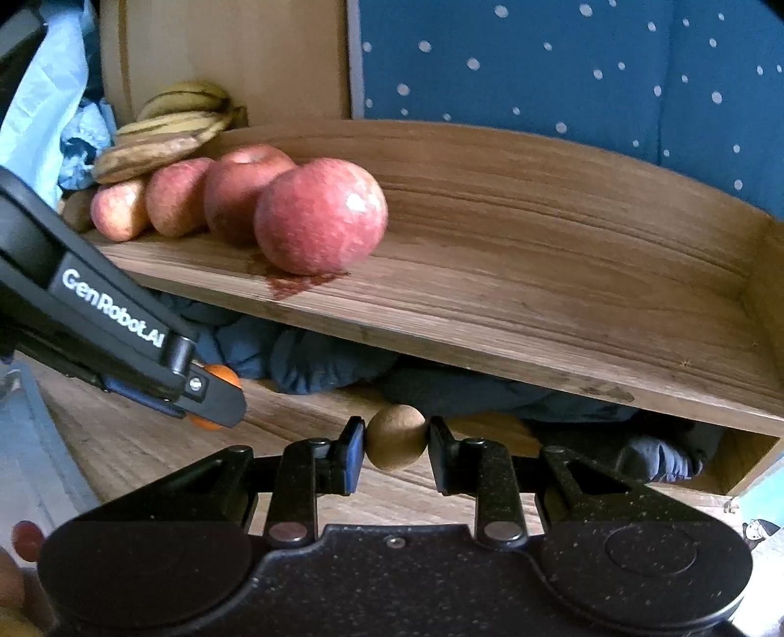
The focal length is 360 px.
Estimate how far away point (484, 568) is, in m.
0.047
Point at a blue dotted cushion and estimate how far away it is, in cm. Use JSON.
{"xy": [594, 71], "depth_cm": 14.2}
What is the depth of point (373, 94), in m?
0.201
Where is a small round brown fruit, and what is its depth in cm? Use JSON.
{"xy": [396, 434], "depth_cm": 12.6}
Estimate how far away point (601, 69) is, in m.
0.139
